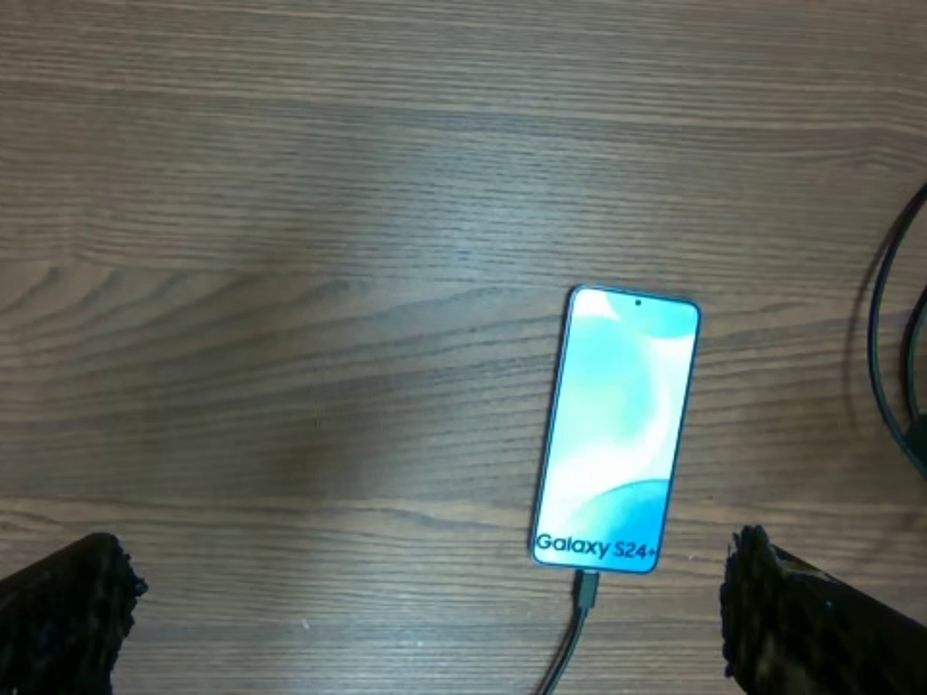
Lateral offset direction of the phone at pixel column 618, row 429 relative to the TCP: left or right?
Right for the phone at pixel column 618, row 429.
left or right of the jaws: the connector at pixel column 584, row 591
Should be right.
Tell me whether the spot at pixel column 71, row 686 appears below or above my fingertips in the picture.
In the picture, the spot at pixel column 71, row 686 is below the fingertips.
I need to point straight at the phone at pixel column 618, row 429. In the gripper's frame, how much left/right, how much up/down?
Shift 10.1 centimetres right and 12.2 centimetres down.
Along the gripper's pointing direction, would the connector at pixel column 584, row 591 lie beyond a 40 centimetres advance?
No
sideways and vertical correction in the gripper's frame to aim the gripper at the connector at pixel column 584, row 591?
You'd move 8.5 centimetres right and 21.0 centimetres down.
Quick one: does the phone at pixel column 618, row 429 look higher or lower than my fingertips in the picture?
In the picture, the phone at pixel column 618, row 429 appears higher than the fingertips.
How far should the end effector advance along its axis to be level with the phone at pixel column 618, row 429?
The phone at pixel column 618, row 429 is 22.3 centimetres ahead.
